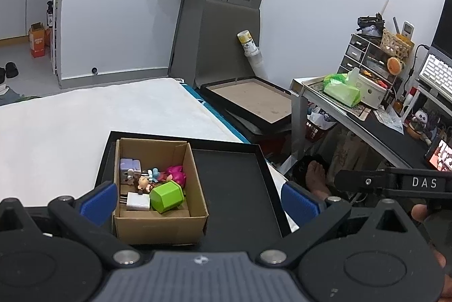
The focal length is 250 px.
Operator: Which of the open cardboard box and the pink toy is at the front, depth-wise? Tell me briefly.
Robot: The nearer one is the open cardboard box.
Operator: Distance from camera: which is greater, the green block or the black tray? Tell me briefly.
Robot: Looks like the black tray.
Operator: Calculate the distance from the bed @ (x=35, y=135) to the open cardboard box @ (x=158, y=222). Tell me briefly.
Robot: It comes to 45.0 cm.
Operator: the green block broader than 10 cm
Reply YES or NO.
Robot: NO.
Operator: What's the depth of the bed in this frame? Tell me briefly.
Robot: Roughly 57.3 cm from the viewpoint.
